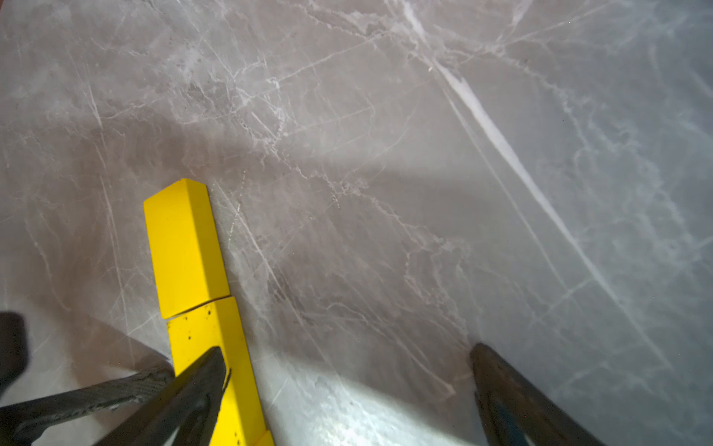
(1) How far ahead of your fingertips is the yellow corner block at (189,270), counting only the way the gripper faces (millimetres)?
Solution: Around 36 mm.
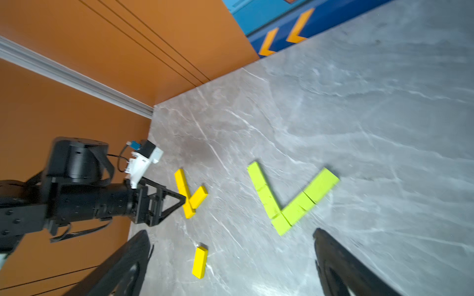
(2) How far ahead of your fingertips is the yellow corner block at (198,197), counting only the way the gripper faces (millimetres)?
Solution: Around 312 mm.
